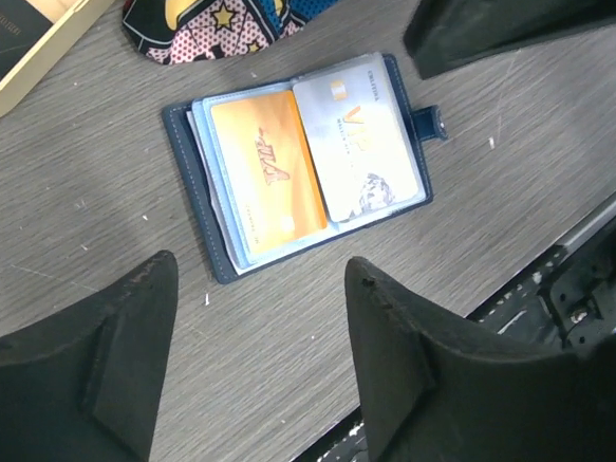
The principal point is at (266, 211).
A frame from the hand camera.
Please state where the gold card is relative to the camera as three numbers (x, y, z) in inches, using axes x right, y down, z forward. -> (0.2, -0.4, 10.3)
